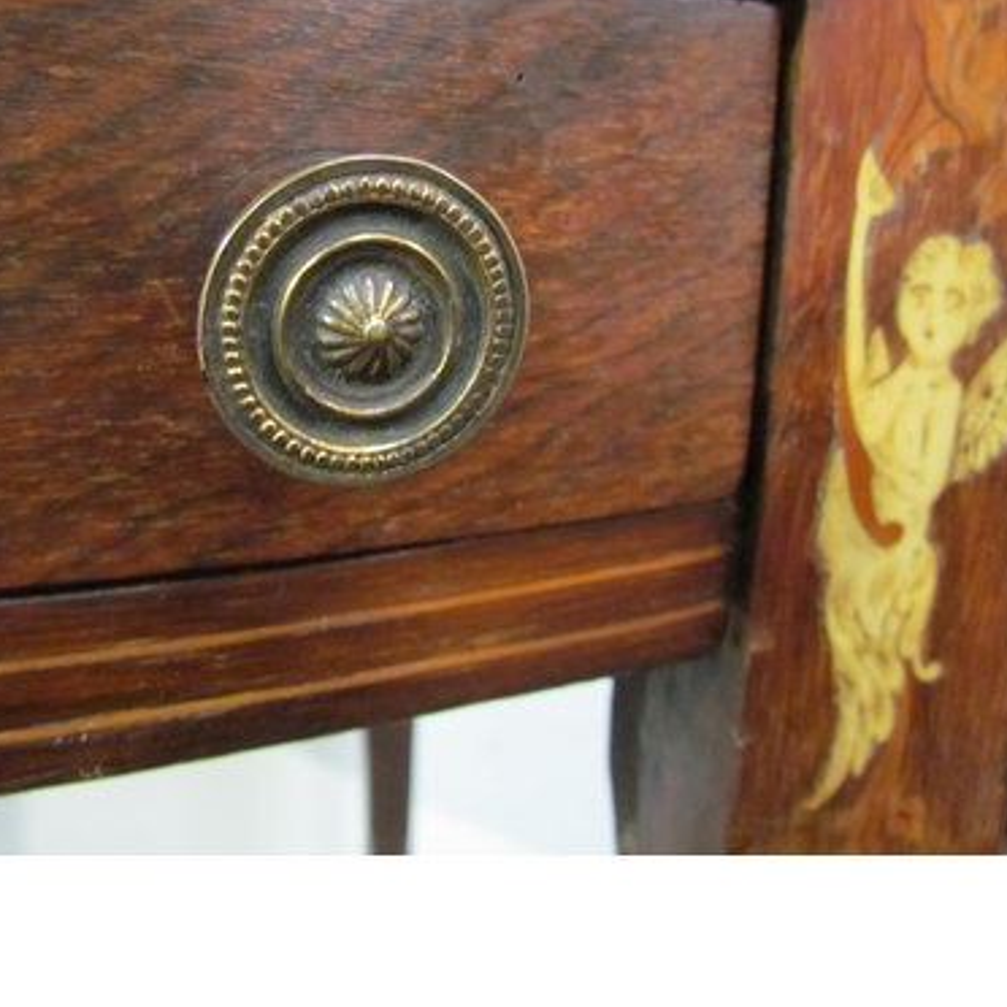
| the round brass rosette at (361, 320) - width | 4 cm |
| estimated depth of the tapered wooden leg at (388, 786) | 40 cm |
